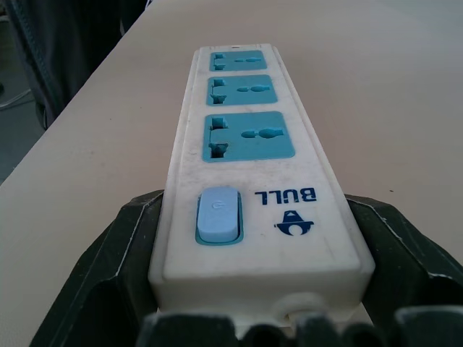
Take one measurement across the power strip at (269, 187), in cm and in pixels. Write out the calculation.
True size: about 5.7 cm
Edge pixels: (169, 168), (346, 203)
Apparent size = sqrt((346 - 169)^2 + (203 - 168)^2) = 180 px
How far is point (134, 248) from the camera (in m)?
0.065
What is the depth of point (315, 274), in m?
0.067
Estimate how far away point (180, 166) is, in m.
0.098
